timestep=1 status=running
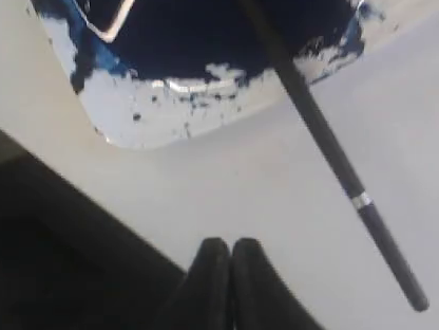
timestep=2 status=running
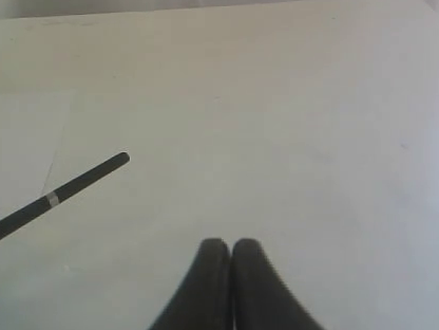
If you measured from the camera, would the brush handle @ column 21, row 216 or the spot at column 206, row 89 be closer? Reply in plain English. Should be the brush handle @ column 21, row 216.
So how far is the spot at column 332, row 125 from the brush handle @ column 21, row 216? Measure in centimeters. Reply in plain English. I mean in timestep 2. 27 cm
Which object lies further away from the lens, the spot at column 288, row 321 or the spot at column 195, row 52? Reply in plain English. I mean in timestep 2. The spot at column 195, row 52 is the farther one.
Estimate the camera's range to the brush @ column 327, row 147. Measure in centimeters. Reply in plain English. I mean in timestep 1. Somewhere near 29 cm.
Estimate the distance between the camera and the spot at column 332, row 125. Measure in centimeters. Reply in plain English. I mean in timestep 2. Looks like 47 cm.
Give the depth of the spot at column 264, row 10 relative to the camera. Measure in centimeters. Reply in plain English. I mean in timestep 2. 71 cm or so.
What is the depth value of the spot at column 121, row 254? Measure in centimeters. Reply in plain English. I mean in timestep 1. Around 31 cm.
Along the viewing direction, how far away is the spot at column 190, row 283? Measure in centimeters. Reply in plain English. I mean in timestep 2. Looks like 10 cm.
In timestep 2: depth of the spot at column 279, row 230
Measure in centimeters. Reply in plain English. About 36 cm from the camera.
